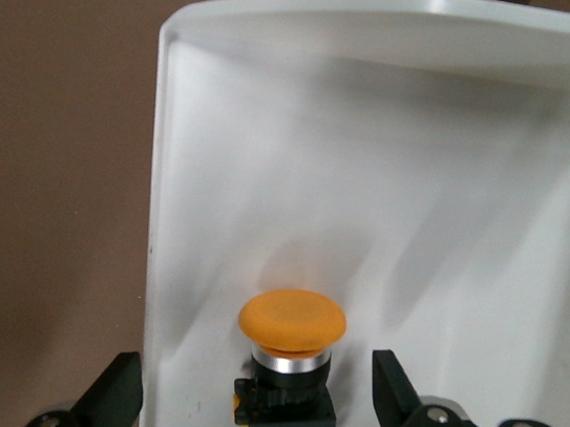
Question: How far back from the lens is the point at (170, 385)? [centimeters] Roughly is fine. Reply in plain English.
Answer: Roughly 17 cm.

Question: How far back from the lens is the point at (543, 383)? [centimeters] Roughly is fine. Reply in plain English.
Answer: Roughly 19 cm.

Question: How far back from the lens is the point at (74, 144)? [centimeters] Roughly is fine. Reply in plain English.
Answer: Roughly 35 cm.

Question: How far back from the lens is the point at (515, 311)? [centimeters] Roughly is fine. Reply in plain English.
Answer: Roughly 18 cm.

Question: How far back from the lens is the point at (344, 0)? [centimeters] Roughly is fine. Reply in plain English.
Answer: Roughly 10 cm.

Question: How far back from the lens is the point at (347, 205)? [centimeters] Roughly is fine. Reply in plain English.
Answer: Roughly 16 cm.

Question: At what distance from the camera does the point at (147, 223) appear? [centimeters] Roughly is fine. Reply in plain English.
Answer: It's about 37 cm away.

